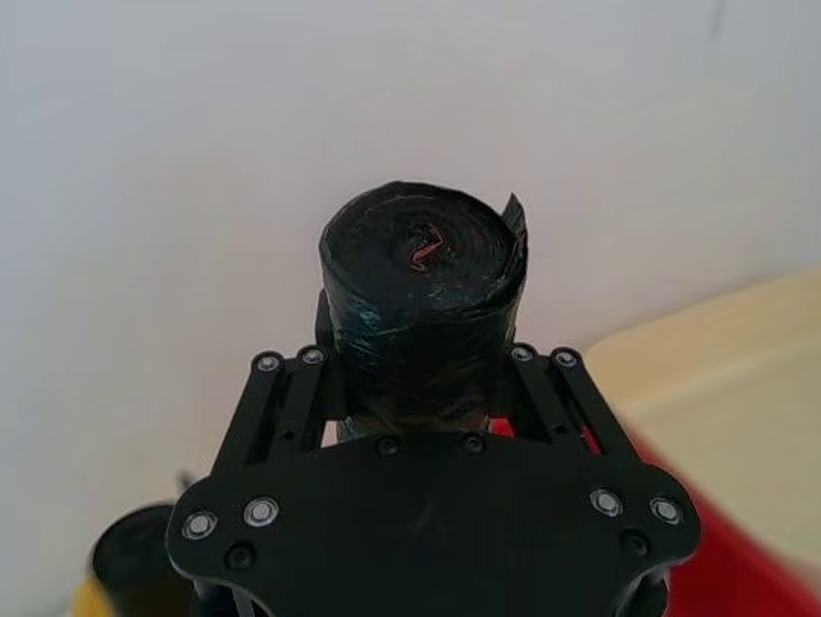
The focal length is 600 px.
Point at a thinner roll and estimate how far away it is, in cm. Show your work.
Pixel: (423, 261)
Edges: (328, 306), (516, 306)
Span in pixels = 516 - 328 = 188 px
Actual span ≈ 4.5 cm
Distance from the camera = focal length × actual span / span in pixels = 600 × 4.5 / 188 = 14.4 cm
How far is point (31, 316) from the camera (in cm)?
37.0
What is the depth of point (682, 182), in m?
0.522
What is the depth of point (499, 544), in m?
0.099
